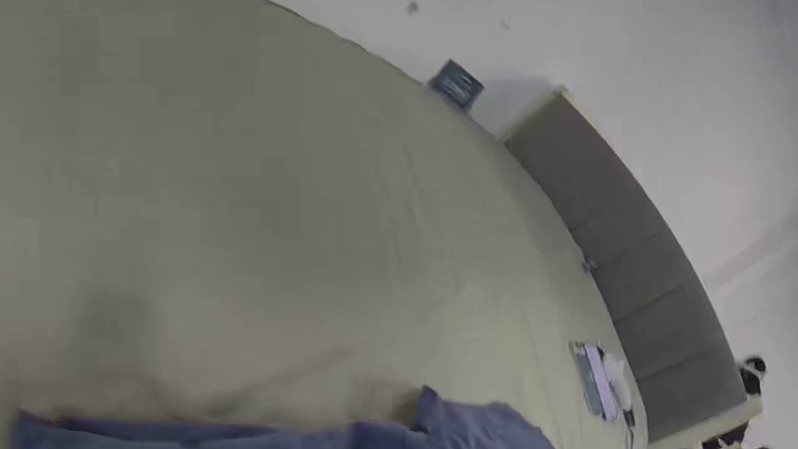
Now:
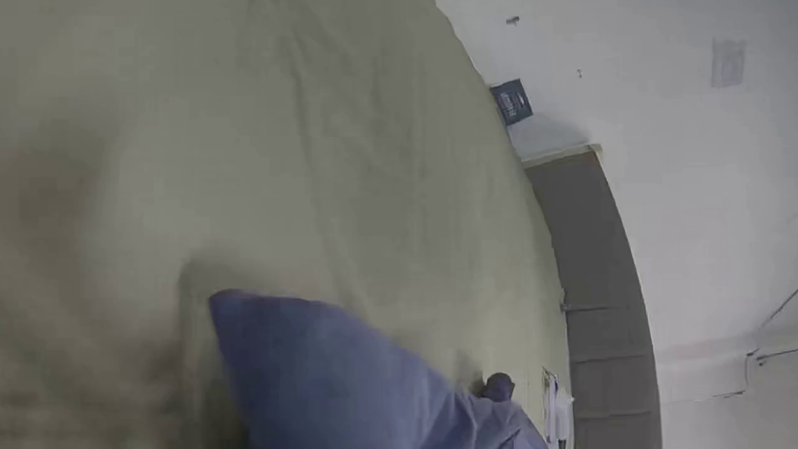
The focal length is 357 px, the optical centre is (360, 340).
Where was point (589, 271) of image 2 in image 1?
[600, 218]
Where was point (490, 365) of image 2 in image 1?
[442, 377]
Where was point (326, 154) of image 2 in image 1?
[132, 276]
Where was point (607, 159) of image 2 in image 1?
[575, 96]
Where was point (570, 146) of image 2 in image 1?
[536, 100]
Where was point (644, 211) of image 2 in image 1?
[642, 132]
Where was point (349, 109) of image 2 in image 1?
[160, 219]
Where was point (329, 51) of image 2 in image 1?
[135, 178]
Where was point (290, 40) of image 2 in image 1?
[90, 196]
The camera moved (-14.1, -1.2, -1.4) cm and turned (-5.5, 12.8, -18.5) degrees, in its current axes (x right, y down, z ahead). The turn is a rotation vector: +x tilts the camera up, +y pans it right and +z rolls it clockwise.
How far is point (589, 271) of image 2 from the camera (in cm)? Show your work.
In image 1: (600, 218)
Lens distortion: too large to triangulate
Estimated depth ~ 96.2 cm
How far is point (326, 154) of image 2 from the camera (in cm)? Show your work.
In image 1: (132, 276)
Lens distortion: too large to triangulate
Estimated depth ~ 16.5 cm
